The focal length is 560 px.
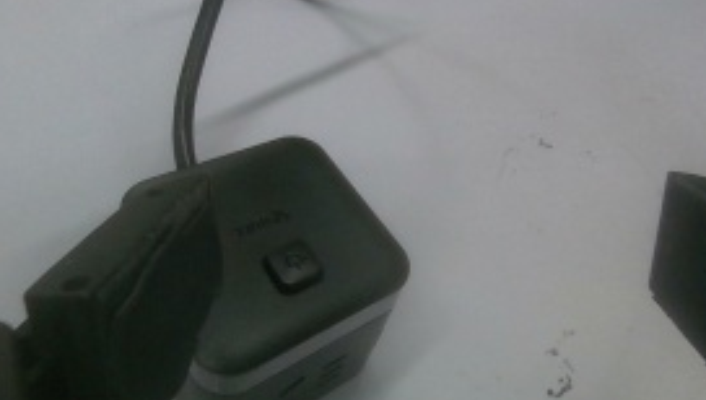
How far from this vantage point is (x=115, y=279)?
0.217ft

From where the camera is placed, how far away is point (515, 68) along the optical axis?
322 millimetres

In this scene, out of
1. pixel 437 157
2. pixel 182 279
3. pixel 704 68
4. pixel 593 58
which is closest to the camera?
pixel 182 279

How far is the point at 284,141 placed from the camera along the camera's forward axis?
0.17 metres

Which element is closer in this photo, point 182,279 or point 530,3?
point 182,279

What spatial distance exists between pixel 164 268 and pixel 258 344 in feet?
0.19

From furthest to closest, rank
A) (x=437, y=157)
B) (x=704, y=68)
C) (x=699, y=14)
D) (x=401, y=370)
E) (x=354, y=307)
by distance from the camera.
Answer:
(x=699, y=14) > (x=704, y=68) > (x=437, y=157) > (x=401, y=370) > (x=354, y=307)

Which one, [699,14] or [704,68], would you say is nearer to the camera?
[704,68]

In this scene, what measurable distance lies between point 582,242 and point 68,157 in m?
0.22

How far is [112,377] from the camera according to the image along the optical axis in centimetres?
6.5

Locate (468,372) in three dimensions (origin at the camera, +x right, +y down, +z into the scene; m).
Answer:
(0.040, 0.060, 0.196)

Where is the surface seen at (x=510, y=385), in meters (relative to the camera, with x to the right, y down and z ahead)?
(0.055, 0.064, 0.196)

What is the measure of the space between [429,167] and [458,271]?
0.182 ft

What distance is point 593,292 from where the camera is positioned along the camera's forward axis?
0.23m

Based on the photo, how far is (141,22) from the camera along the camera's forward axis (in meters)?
0.28

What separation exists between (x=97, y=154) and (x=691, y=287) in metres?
0.21

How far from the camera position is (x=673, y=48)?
38.2cm

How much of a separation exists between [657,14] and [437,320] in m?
0.34

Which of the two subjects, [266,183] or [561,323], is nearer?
[266,183]

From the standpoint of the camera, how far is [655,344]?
0.719ft

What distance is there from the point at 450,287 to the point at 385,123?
9.0 centimetres

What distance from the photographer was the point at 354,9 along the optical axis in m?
0.33

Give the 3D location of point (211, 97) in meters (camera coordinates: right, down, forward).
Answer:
(-0.064, -0.047, 0.256)
